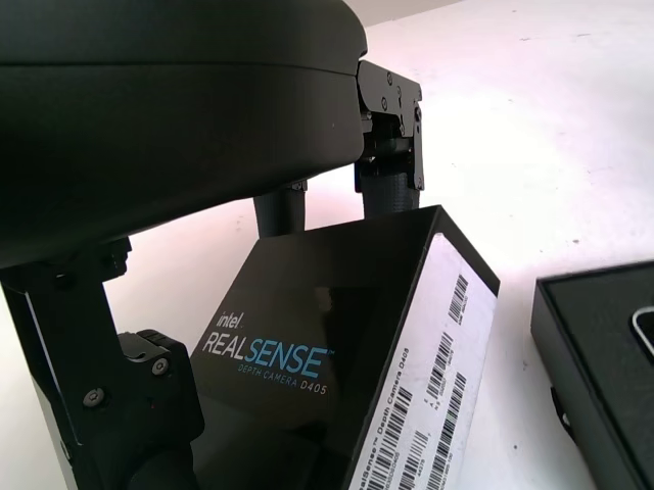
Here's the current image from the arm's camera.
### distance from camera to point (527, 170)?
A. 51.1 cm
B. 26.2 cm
B

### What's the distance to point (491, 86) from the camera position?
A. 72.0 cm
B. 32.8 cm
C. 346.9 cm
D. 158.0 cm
B

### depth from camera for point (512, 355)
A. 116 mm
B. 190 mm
B

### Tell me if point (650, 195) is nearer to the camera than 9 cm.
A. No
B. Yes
A

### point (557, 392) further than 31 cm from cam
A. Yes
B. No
B

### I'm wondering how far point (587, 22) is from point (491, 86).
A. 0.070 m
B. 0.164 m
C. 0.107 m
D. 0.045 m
C

